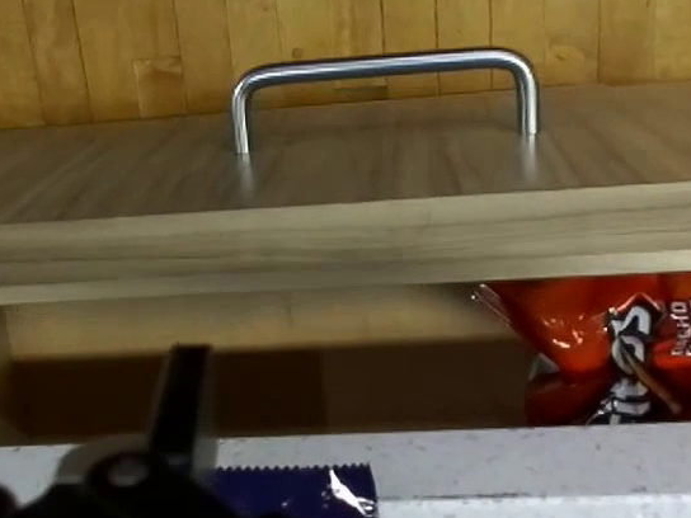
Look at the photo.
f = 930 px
deeper object, the open wooden drawer located at (382, 235) vs the shiny red chip bag located at (680, 345): The shiny red chip bag
foreground pick, the spot at (247, 406) vs the spot at (353, 8): The spot at (247, 406)
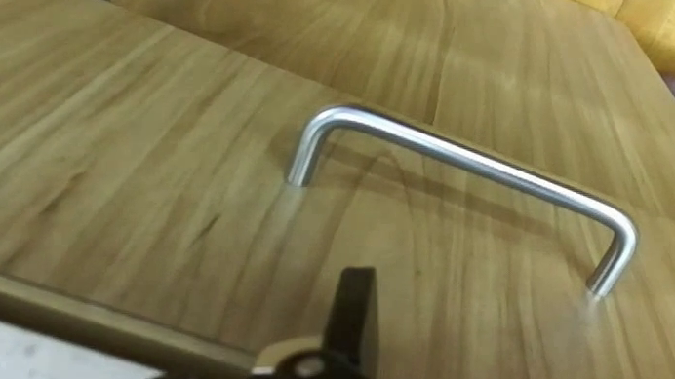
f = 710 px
deeper object, the spot at (14, 339) vs the spot at (538, 374): The spot at (538, 374)
foreground pick, the spot at (536, 181) vs the spot at (406, 29): The spot at (536, 181)
